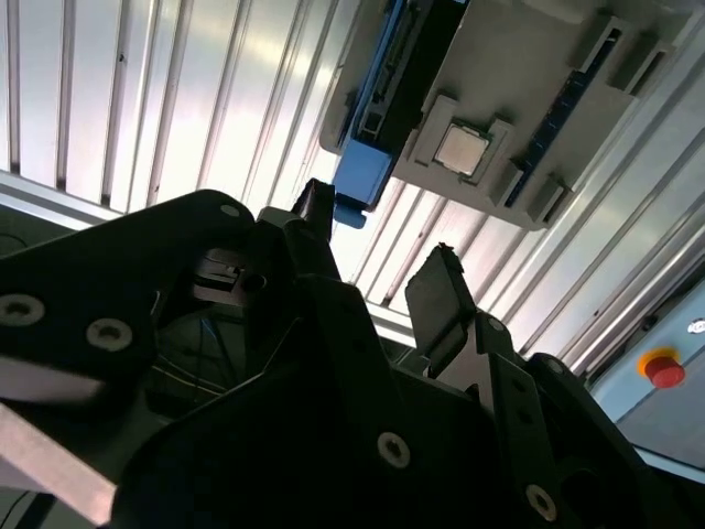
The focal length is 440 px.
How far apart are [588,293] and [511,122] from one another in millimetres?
196

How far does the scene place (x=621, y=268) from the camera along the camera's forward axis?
15.96 inches

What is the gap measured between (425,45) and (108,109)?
0.951ft

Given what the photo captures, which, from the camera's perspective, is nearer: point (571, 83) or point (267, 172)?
point (571, 83)

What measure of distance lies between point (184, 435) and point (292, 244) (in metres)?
0.05

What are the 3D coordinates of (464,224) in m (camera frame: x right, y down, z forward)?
(0.102, -0.034, 0.391)

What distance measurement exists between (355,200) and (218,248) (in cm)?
12.4

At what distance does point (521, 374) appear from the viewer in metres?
0.10

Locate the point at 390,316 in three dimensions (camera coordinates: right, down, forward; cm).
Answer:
(4.1, 5.6, 44.8)

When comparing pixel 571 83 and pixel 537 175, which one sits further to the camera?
pixel 537 175

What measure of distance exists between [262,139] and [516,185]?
8.12 inches

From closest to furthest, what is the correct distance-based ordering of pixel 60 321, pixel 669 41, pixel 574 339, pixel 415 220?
pixel 60 321 < pixel 669 41 < pixel 415 220 < pixel 574 339

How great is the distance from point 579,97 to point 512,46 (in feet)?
0.19

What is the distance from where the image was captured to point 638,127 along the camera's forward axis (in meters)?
0.34

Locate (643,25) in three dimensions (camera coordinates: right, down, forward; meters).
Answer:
(0.198, -0.160, 0.292)

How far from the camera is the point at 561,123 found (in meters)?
0.31

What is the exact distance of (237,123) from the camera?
1.162 feet

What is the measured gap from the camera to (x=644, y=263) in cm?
40.2

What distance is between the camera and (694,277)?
0.40 metres

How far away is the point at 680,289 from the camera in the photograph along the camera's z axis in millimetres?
407

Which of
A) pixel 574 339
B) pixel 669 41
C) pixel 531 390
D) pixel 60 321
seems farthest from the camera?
pixel 574 339

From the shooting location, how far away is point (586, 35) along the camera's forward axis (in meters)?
0.29

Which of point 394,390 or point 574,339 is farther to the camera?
point 574,339
